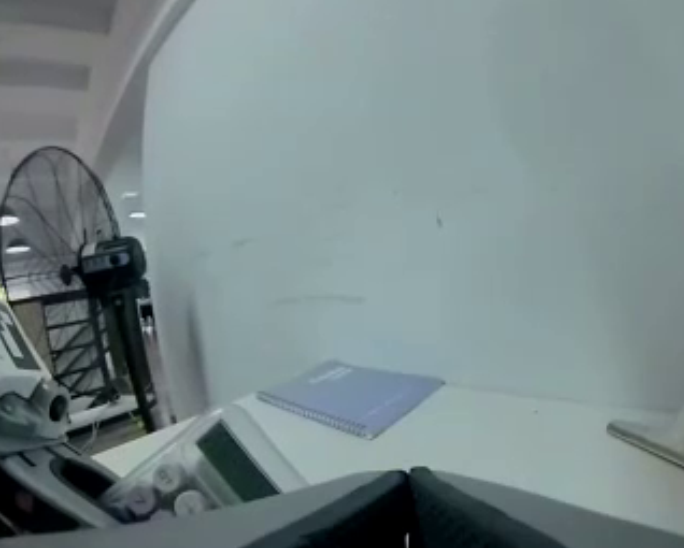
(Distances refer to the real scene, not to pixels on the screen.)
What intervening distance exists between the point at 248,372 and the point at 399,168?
774 millimetres

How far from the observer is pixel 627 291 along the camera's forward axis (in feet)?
1.017

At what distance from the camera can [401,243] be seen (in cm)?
55.1

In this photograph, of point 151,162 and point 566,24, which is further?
point 151,162

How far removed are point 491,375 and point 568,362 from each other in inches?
4.73

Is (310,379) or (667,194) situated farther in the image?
(310,379)

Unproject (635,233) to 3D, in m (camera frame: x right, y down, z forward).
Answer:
(0.355, -0.059, 0.300)

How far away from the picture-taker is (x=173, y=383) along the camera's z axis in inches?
66.51

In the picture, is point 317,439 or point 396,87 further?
point 396,87

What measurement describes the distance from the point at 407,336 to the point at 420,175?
10.94 inches

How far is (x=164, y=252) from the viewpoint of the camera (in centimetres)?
150.8

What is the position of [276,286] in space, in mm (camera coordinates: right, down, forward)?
(-168, 32, 835)

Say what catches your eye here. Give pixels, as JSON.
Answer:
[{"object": "calculator", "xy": [192, 463]}]

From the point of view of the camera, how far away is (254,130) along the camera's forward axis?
2.863 feet

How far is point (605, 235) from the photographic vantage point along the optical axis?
0.327 metres

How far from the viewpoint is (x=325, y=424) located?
42.9 centimetres

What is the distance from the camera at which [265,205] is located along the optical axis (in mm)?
846

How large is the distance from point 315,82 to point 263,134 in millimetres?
216
